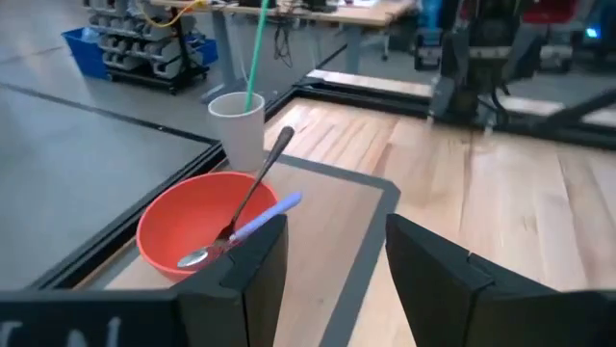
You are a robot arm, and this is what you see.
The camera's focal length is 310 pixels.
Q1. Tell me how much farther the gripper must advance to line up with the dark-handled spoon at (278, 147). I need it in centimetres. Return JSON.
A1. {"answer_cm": 27.6}

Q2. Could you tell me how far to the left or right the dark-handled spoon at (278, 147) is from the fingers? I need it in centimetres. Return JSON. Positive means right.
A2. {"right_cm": -5.0}

